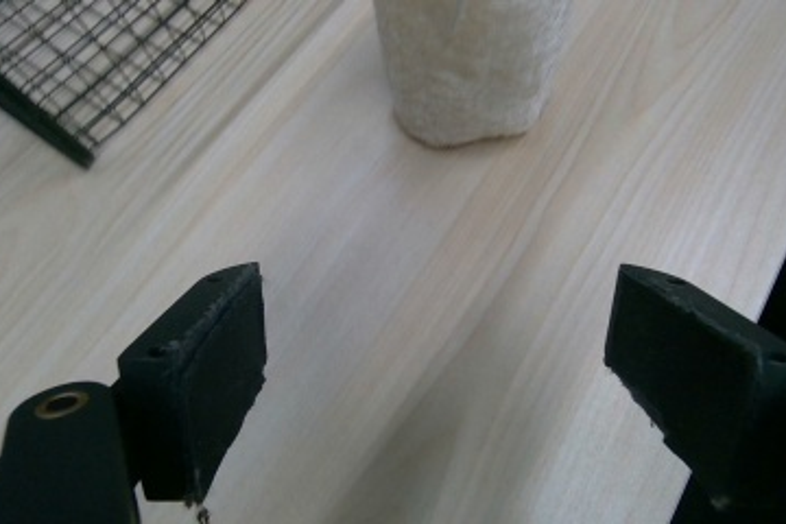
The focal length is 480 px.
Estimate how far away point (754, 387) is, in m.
0.07
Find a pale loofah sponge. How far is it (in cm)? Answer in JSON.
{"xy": [470, 49], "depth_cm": 13.9}
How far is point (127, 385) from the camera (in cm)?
6.5
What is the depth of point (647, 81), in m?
0.19
